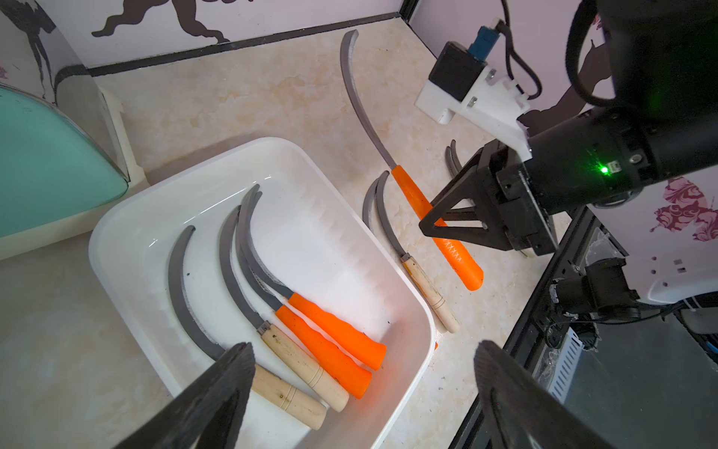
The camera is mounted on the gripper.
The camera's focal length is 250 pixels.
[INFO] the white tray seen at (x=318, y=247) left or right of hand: Left
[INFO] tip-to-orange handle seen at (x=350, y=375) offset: Left 1.4 cm; down 21.5 cm; forward 12.9 cm
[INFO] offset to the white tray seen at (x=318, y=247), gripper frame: Left 6.5 cm; down 12.4 cm; forward 25.6 cm
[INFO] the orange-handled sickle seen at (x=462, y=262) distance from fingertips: 18.4 cm
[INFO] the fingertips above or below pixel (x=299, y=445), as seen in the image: Above
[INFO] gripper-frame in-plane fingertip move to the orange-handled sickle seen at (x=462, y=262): Right 10.0 cm; down 6.4 cm
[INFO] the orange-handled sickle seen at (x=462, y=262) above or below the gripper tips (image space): Above
